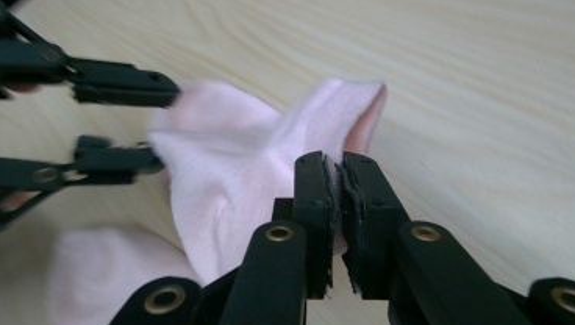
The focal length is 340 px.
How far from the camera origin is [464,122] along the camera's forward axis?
16.4 centimetres

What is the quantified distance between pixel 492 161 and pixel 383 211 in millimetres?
110

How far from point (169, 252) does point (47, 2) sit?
358 mm

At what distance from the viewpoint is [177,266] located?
181mm

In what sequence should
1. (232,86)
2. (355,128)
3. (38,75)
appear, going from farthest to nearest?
1. (232,86)
2. (38,75)
3. (355,128)

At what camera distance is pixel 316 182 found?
0.085m

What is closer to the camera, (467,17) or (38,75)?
(38,75)

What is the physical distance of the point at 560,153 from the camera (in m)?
0.144

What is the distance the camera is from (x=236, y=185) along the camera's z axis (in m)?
0.098

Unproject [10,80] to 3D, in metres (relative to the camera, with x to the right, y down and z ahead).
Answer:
(-0.103, -0.031, 0.130)

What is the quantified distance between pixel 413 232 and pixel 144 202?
0.603 feet

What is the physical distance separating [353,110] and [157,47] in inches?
9.01

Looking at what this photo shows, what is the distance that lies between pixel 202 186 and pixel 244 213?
0.016 m

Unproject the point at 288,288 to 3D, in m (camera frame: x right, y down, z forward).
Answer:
(0.000, 0.020, 0.054)

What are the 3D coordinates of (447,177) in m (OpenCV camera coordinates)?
(0.075, 0.007, 0.156)

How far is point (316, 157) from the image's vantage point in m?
0.096

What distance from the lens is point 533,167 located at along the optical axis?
0.476 feet

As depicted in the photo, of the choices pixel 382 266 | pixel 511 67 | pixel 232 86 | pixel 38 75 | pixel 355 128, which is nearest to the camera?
pixel 382 266

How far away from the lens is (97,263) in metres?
0.206

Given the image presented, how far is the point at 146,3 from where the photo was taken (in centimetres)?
31.4

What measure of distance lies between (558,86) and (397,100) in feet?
0.245

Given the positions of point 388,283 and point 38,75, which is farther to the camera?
point 38,75

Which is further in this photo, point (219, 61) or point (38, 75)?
point (219, 61)
